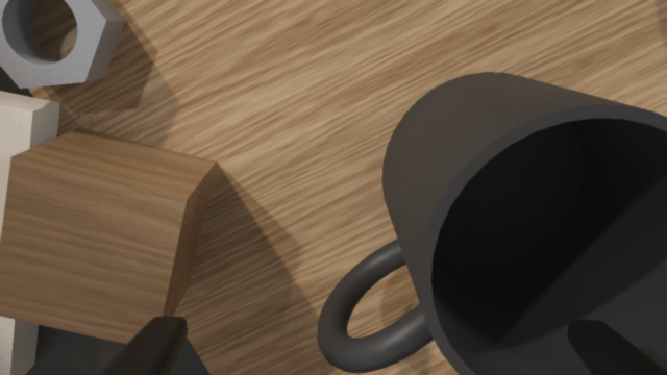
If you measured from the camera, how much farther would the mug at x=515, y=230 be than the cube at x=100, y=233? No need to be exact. Roughly 2 inches.
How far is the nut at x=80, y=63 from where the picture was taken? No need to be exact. The camera is 8 inches from the nut at x=80, y=63.
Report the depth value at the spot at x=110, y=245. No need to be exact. About 7 inches.
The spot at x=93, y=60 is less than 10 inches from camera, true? yes
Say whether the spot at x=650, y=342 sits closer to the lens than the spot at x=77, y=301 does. yes
